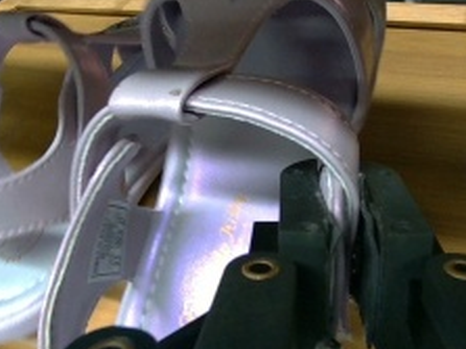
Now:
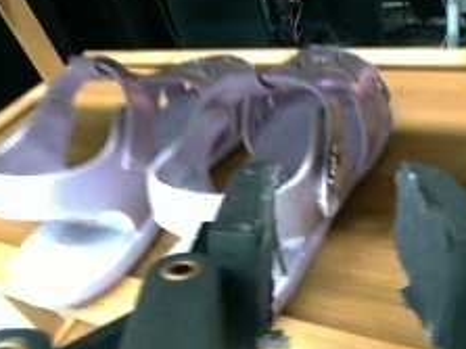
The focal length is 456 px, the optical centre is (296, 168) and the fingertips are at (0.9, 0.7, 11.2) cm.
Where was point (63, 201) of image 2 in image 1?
[0, 217]
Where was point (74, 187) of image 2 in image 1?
[14, 197]
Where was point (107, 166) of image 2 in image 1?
[57, 165]
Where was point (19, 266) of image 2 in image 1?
out of view
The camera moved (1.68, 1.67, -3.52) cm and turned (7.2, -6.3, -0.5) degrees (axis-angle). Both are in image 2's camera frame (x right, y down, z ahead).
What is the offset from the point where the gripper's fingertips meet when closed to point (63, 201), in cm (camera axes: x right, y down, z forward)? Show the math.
Same point in image 1: (0, 217)
Lens distortion: small
With the camera's turn undone = (0, 217) rotated by (-7.2, 6.3, 0.5) degrees = (61, 269)
Shift in y = 269 − 201 = 68 px
Pixels from centre = 269 − 168 = 101 px
Depth = (focal length × move down − pixels from centre × move ahead) ÷ shift = (456 × 1.67 − 101 × (-3.52)) ÷ 68 = (761.52 − (-355.52)) ÷ 68 = 1117.04 ÷ 68 = 16.4 cm
Right of the camera = (x − centre x) × depth ÷ focal length = (63 − 296) × 16.4 ÷ 456 = -8.4 cm
Down from the camera = (y − centre y) × depth ÷ focal length = (201 − 168) × 16.4 ÷ 456 = 1.2 cm
Offset = (right, down, depth) − fingertips = (-8.4, 1.2, 16.4) − (0.9, 0.7, 11.2) = (-9.3, 0.5, 5.2) cm
Would closing now pinch that exact spot? no
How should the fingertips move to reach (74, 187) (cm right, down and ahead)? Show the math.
Same point in image 1: (14, 197)
Lens distortion: small
With the camera's turn undone = (14, 197) rotated by (-7.2, 6.3, 0.5) degrees = (75, 250)
Shift in y = 250 − 187 = 63 px
Pixels from centre = 250 − 168 = 82 px
Depth = (focal length × move down − pixels from centre × move ahead) ÷ shift = (456 × 1.67 − 82 × (-3.52)) ÷ 63 = (761.52 − (-288.64)) ÷ 63 = 1050.16 ÷ 63 = 16.7 cm
Right of the camera = (x − centre x) × depth ÷ focal length = (74 − 296) × 16.7 ÷ 456 = -8.1 cm
Down from the camera = (y − centre y) × depth ÷ focal length = (187 − 168) × 16.7 ÷ 456 = 0.7 cm
Offset = (right, down, depth) − fingertips = (-8.1, 0.7, 16.7) − (0.9, 0.7, 11.2) = (-9.0, 0.0, 5.5) cm
Would closing now pinch that exact spot? no
